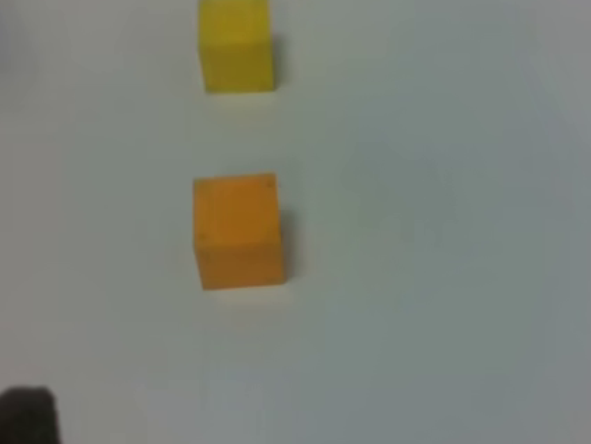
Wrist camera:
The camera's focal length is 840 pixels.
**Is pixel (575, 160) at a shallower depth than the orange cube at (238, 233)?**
No.

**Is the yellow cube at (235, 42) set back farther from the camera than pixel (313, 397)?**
Yes.

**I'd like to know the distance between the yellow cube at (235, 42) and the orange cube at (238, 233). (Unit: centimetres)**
12.9 centimetres or so.

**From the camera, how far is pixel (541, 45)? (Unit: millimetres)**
It's about 526 millimetres away.

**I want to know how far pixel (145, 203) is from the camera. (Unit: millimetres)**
451 millimetres from the camera.

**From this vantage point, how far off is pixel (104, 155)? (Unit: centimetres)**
I'd estimate 47.2 centimetres.

